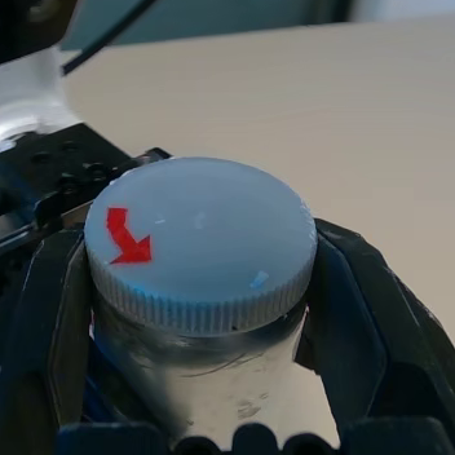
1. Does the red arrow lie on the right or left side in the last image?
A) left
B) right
A) left
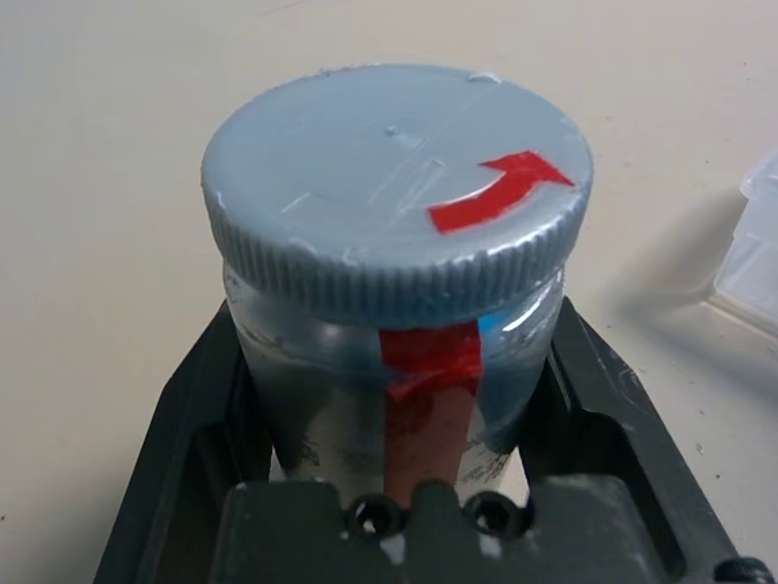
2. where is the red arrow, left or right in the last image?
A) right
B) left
A) right
